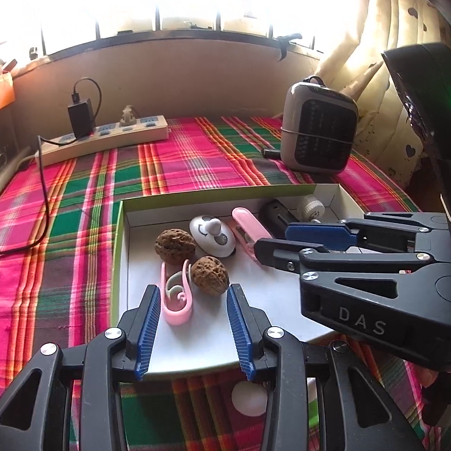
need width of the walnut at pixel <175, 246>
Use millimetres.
about 29mm
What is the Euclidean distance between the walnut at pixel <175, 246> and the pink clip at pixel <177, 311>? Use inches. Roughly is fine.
about 2in
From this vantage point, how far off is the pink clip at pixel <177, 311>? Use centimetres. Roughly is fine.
about 14cm
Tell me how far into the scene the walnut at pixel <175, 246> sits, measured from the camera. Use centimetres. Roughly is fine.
about 17cm
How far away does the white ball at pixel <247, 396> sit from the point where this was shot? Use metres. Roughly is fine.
about 0.10m
